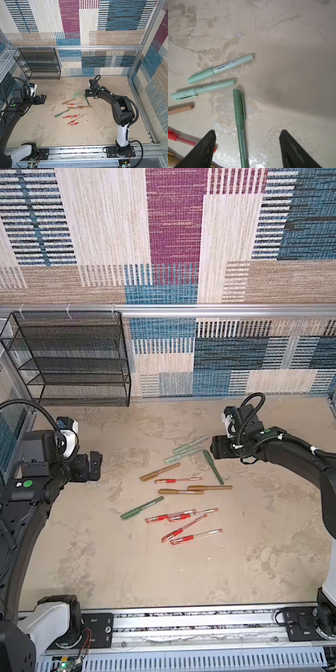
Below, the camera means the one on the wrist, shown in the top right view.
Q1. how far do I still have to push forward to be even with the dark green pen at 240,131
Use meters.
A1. around 0.045 meters

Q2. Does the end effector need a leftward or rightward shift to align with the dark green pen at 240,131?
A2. left

